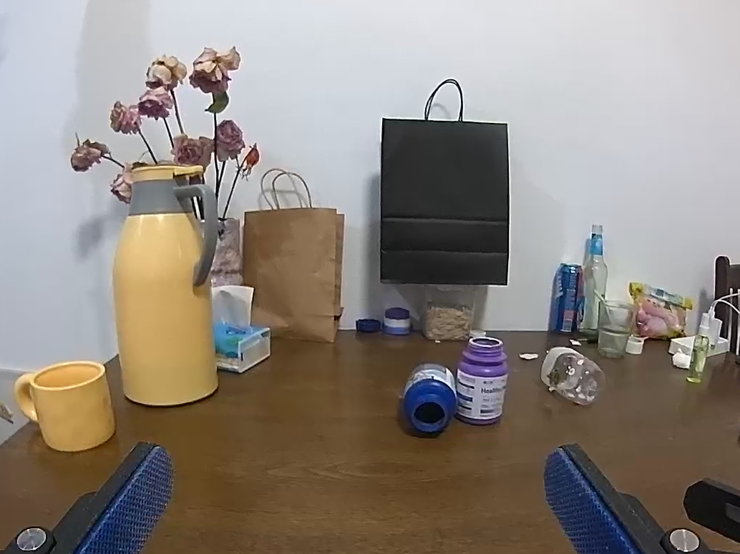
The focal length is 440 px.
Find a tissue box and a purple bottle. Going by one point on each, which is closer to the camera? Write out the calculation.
Tissue box: at (242, 348), depth ~ 67.4 cm
Purple bottle: at (481, 374), depth ~ 50.8 cm
Comparison: 50.8 < 67.4
Closer to the camera: purple bottle
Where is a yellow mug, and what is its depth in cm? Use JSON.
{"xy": [64, 399], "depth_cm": 38.2}
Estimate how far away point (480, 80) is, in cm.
86.8
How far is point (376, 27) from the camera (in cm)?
83.1
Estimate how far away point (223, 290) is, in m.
0.688
